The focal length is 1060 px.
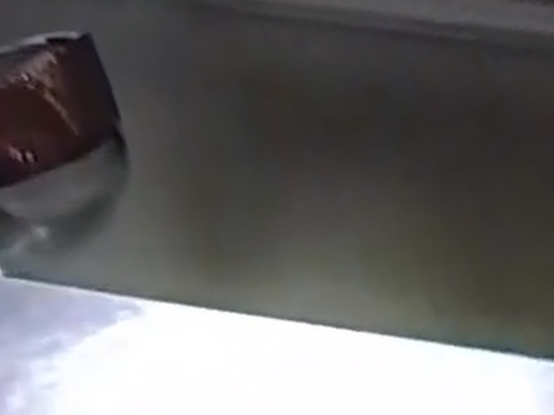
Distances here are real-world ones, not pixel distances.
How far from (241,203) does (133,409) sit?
1.296ft

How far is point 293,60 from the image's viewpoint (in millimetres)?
991

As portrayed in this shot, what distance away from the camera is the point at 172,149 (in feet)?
3.404

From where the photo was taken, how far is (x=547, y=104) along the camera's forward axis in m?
0.983

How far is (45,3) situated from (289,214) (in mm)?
299

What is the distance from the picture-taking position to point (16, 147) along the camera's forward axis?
83.7 centimetres

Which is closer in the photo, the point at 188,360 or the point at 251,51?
the point at 188,360

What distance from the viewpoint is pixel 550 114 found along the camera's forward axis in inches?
38.78

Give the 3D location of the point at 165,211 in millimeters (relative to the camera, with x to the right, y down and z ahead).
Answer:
(-103, 3, 1068)

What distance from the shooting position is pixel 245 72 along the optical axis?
3.272ft

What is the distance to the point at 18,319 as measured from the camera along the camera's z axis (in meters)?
0.723

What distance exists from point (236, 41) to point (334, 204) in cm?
17.8

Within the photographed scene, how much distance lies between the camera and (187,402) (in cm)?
67.3

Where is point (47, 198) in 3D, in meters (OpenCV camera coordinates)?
(-0.168, -0.009, 0.853)

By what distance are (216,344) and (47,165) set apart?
0.756 feet

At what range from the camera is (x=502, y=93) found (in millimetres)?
984

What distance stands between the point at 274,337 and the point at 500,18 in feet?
1.486

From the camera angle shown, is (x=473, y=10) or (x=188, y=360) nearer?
(x=188, y=360)

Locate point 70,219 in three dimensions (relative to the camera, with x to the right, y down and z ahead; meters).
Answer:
(-0.153, 0.007, 0.862)

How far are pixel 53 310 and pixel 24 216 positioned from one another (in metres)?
0.161
